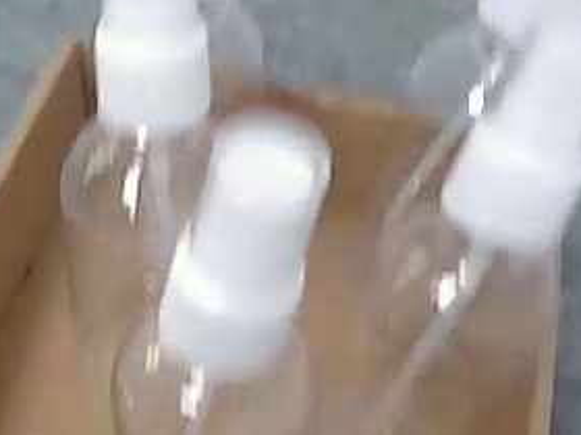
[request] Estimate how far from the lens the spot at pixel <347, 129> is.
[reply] 37.1 centimeters
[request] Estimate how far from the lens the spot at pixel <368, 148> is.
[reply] 37.3 centimeters
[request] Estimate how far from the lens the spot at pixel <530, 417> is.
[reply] 28.5 centimeters
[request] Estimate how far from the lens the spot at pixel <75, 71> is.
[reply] 36.8 centimeters
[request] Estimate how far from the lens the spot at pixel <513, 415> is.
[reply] 29.4 centimeters
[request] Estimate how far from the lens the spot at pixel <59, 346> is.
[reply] 33.9 centimeters
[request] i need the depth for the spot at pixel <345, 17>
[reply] 50.8 centimeters
